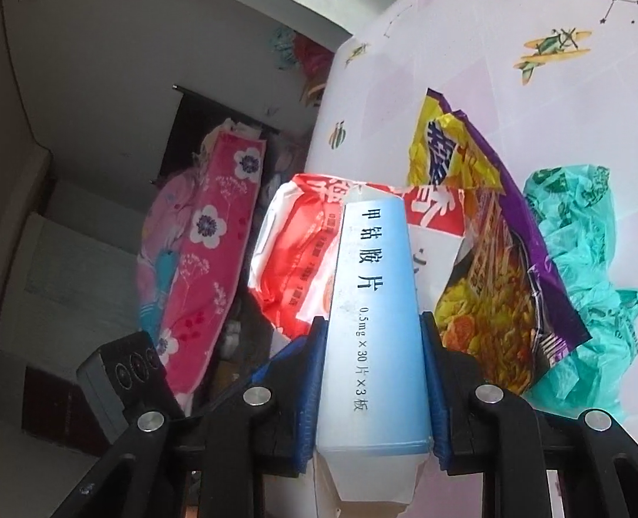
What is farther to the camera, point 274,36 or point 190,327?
point 190,327

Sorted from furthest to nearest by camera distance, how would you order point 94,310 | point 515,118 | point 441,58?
point 94,310 > point 441,58 > point 515,118

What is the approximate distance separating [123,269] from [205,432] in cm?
392.3

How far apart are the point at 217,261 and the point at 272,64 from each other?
3.690 ft

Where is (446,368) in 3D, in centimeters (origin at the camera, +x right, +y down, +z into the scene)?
(3.2, 2.9, 8.5)

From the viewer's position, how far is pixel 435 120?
8.45 inches

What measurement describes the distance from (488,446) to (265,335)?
5.725 ft

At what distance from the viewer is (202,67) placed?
1846 mm

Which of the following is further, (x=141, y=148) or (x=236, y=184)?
(x=141, y=148)

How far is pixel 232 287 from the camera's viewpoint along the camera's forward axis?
1.975 m

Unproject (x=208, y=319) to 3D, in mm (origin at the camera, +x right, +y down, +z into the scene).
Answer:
(-605, 329, 1870)

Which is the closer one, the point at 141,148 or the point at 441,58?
the point at 441,58

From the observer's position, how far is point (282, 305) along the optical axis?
0.267m

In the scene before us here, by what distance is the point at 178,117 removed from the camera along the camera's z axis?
226.1 centimetres

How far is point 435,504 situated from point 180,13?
213.2 centimetres

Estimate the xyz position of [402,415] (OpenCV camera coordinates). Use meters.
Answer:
(0.019, 0.039, 0.080)

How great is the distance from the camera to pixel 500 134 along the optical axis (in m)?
0.217

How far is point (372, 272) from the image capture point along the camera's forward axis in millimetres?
128

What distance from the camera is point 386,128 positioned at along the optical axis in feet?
1.195

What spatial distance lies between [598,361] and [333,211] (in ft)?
0.669

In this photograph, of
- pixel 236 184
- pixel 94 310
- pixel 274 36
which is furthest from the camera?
pixel 94 310

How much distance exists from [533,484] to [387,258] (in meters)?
0.097

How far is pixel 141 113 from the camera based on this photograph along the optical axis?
228.2 cm
